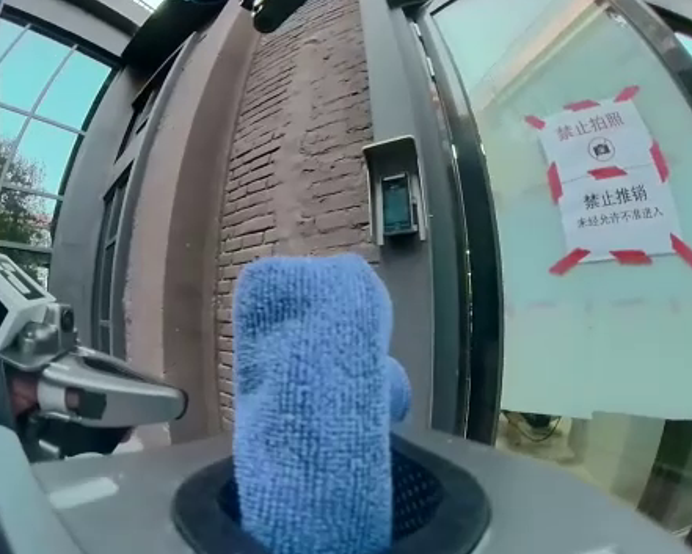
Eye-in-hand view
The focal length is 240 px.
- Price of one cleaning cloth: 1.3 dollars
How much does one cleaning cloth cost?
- 1.3 dollars
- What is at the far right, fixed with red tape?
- It is a pair of white paper notices with Chinese writing.
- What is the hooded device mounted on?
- The hooded device is mounted on the grey wall panel beside the door.
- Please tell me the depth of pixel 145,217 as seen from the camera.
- Around 39.4 in.
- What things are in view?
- Blue cloth, brick wall, glass door, paper signs, wall device, windows, gripper
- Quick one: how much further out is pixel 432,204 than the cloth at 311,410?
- Around 25.0 in, I think.
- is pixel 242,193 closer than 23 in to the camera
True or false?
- false
